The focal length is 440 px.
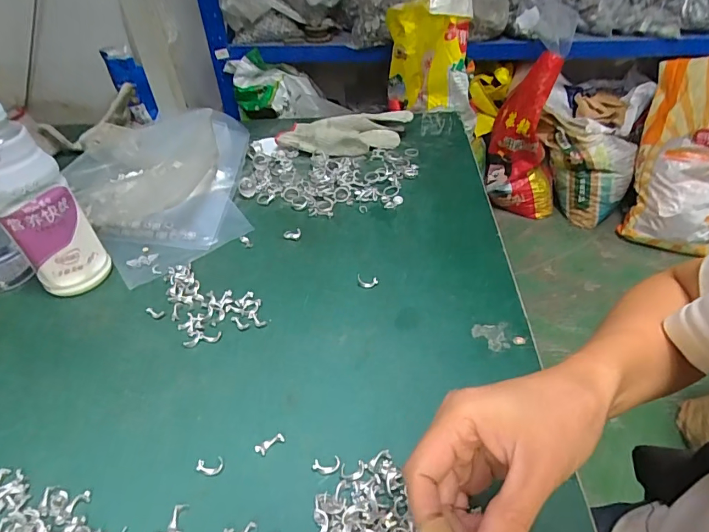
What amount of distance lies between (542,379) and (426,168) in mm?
422

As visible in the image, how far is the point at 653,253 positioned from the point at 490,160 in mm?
650

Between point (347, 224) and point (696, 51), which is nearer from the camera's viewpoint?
point (347, 224)

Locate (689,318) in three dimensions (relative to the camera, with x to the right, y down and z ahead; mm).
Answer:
(216, 34, 277)

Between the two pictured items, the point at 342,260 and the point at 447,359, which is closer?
the point at 447,359

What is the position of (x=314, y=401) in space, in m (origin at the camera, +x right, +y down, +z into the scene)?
(-0.032, 0.109, 0.350)

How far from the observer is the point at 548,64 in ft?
4.434

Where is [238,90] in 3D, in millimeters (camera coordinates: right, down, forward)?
(-433, -658, 1636)

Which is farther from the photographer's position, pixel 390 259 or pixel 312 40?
pixel 312 40

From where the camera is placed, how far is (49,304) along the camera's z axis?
0.447m

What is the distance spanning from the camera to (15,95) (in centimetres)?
206.5

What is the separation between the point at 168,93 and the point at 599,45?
4.879 feet

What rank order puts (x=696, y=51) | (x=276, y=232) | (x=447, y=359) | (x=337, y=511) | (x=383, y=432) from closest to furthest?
(x=337, y=511) → (x=383, y=432) → (x=447, y=359) → (x=276, y=232) → (x=696, y=51)

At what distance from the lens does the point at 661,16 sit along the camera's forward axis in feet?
4.859

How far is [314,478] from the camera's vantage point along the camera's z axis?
0.306 m

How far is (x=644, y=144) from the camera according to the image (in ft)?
4.960

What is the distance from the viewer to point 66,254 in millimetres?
426

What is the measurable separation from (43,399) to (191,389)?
0.122 m

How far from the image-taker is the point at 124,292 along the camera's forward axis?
45.7 cm

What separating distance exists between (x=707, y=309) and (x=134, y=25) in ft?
2.169

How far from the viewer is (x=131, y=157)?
0.616 m

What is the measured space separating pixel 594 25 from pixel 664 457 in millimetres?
1592

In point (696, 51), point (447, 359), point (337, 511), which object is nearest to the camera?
point (337, 511)
